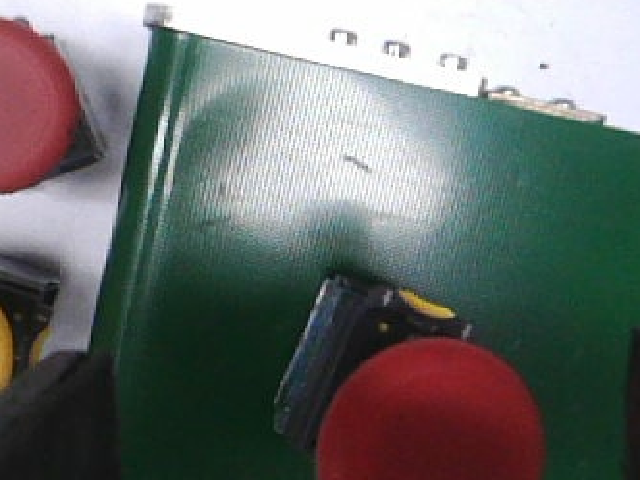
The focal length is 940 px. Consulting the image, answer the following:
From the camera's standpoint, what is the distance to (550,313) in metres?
0.23

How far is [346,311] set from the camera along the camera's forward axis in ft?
0.72

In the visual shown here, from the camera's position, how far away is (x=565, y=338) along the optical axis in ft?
0.77

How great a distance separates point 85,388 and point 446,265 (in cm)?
13.3

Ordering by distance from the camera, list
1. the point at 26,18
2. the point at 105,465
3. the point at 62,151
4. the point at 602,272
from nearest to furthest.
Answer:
the point at 105,465 → the point at 62,151 → the point at 602,272 → the point at 26,18

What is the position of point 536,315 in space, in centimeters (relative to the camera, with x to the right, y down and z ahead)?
(5.4, 1.9, 23.2)

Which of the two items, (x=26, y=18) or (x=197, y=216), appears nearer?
(x=197, y=216)

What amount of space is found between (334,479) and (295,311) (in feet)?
0.20

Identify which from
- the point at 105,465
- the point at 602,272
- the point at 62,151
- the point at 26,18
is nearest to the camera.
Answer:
the point at 105,465

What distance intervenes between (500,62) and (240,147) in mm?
111

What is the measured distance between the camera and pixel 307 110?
220mm

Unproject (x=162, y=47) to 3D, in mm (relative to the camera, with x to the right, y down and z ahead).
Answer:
(-36, -44, 216)

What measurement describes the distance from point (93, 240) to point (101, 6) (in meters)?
0.07

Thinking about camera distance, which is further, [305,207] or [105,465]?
[305,207]

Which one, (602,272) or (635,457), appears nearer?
(635,457)

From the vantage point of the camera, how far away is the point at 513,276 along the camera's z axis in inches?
9.08

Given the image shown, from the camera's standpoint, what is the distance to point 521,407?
0.17m

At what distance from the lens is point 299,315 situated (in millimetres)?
225

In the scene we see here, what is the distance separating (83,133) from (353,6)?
9.1 cm

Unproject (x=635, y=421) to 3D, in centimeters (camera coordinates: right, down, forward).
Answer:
(3.9, 2.2, 11.7)

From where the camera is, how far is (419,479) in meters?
0.17

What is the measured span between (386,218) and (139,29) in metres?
0.10

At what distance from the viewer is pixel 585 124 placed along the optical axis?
0.749 feet
